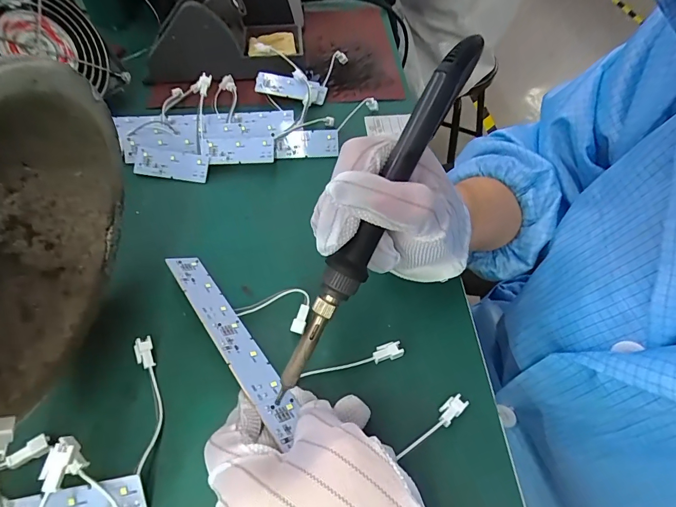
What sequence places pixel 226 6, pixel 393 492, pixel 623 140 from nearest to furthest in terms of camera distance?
pixel 393 492, pixel 623 140, pixel 226 6

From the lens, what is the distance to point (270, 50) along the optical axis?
0.442 m

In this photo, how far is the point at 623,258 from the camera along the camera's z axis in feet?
0.704

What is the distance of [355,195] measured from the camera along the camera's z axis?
17.0 cm

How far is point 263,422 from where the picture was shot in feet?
0.673

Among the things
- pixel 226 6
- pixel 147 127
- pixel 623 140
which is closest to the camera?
pixel 623 140

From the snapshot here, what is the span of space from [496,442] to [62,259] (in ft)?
0.947

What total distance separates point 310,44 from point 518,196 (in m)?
0.335

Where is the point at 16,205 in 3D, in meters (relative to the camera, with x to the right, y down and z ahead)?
(-0.193, -0.029, 0.236)

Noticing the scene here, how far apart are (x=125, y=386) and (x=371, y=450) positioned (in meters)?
0.163

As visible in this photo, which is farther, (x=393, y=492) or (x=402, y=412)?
(x=402, y=412)

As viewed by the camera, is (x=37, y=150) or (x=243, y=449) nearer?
(x=243, y=449)

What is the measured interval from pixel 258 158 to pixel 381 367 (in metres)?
0.211

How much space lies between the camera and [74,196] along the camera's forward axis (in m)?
0.249

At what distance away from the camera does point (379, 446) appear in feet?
0.529

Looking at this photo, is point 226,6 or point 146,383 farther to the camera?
point 226,6

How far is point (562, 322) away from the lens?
0.245 metres

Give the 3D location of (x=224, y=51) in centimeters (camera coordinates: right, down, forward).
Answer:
(-12.8, -22.8, 44.6)

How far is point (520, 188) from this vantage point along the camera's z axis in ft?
0.997

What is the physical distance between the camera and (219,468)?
0.166 meters

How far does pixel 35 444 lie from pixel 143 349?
0.228 ft

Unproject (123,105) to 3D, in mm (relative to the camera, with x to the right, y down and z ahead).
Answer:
(-233, -161, 428)

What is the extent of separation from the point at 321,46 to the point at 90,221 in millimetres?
372
